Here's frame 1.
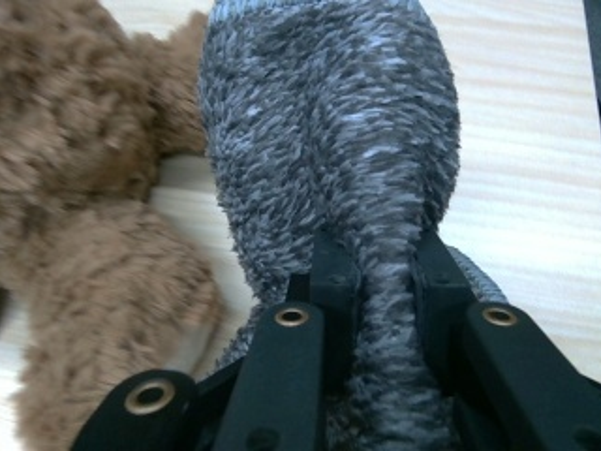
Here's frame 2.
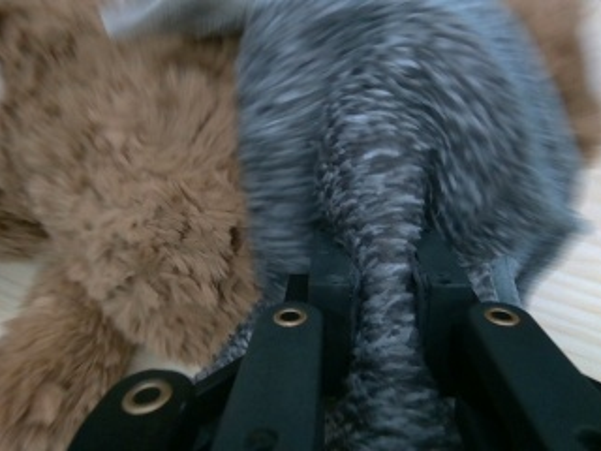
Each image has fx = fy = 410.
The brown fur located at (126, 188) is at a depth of 0.172 m.
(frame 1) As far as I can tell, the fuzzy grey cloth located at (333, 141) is 0.088 m from the camera.
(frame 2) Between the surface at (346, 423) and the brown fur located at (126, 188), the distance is 0.134 m.
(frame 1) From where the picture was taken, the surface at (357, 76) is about 0.087 m away.
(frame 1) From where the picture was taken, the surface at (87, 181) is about 0.170 m away.
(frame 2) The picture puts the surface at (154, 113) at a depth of 0.174 m.
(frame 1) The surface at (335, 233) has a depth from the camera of 0.091 m.
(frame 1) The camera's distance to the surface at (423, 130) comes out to 0.087 m.
